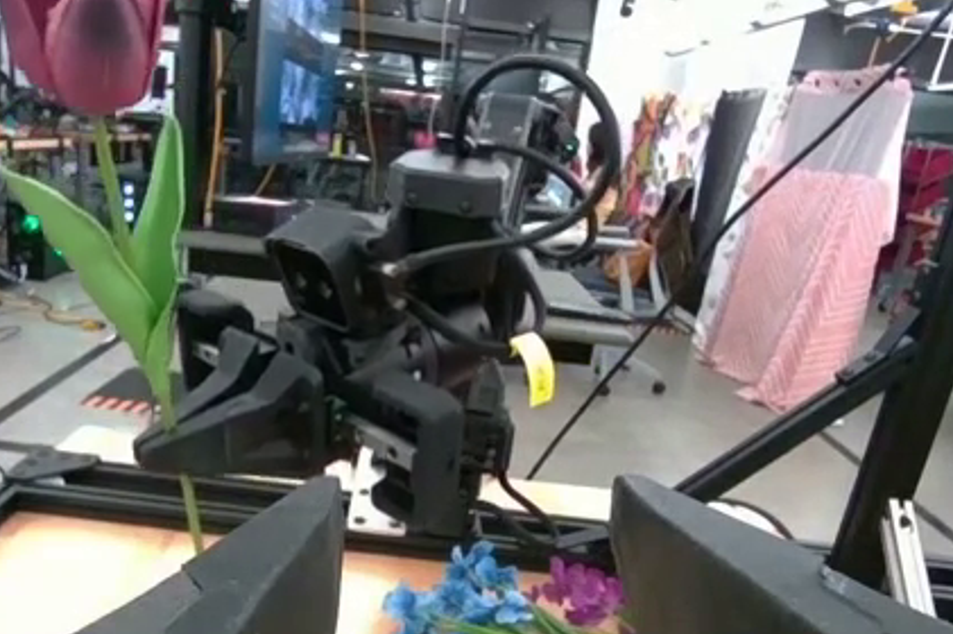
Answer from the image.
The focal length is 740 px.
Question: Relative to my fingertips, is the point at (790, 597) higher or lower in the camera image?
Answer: lower

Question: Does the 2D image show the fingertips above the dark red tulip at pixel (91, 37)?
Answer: no

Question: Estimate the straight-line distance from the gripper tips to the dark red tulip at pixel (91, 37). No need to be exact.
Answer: 9 inches

